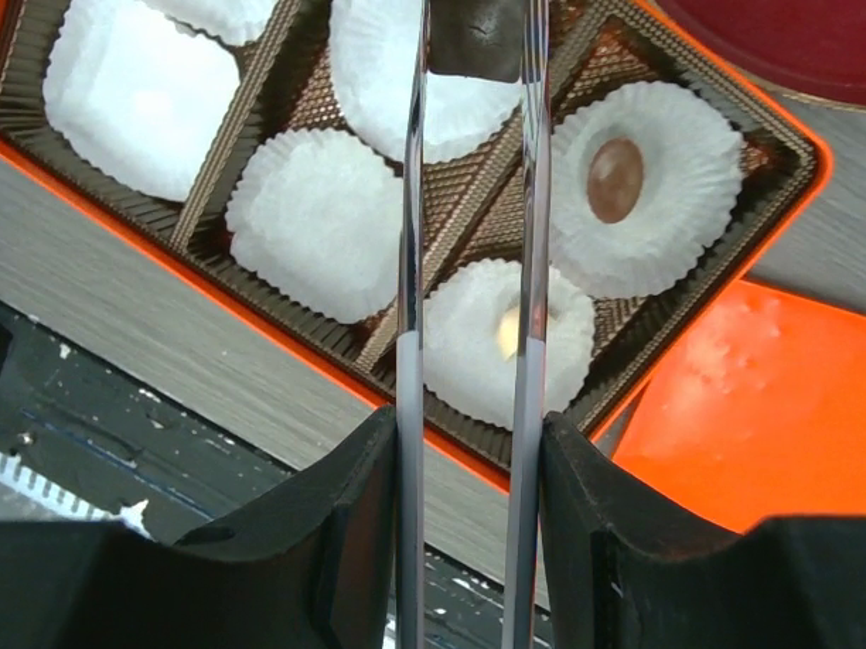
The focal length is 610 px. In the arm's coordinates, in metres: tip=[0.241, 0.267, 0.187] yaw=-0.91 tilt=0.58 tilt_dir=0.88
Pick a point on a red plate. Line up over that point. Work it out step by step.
Red plate: pixel (863, 53)
Where the gripper would land: (519, 283)
Error right in the picture ≈ 0.144 m
Error up in the picture ≈ 0.104 m
Picture right, in the arm's axes = (cos(yaw), sin(yaw)) = (cos(-0.91), sin(-0.91)) = (0.614, -0.790)
Picture up, in the arm's axes = (-sin(yaw), cos(yaw)) = (0.790, 0.614)
Move = error right * picture right + error up * picture up = 0.144 * (0.614, -0.790) + 0.104 * (0.790, 0.614) = (0.171, -0.050) m
Goal = tip + move = (0.241, 0.267) + (0.171, -0.050) = (0.412, 0.217) m
Distance to move = sqrt(0.171^2 + (-0.050)^2) = 0.178 m
Already lined up (within 0.02 m)? 0.178 >= 0.02, so no
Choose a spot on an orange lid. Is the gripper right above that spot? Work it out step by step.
Orange lid: pixel (818, 410)
Where the gripper would land: (519, 283)
Error right in the picture ≈ 0.156 m
Error up in the picture ≈ -0.064 m
Picture right, in the arm's axes = (cos(yaw), sin(yaw)) = (cos(-0.91), sin(-0.91)) = (0.614, -0.790)
Picture up, in the arm's axes = (-sin(yaw), cos(yaw)) = (0.790, 0.614)
Move = error right * picture right + error up * picture up = 0.156 * (0.614, -0.790) + (-0.064) * (0.790, 0.614) = (0.045, -0.163) m
Goal = tip + move = (0.241, 0.267) + (0.045, -0.163) = (0.286, 0.104) m
Distance to move = sqrt(0.045^2 + (-0.163)^2) = 0.169 m
Lined up (within 0.02 m)? 0.169 >= 0.02, so no
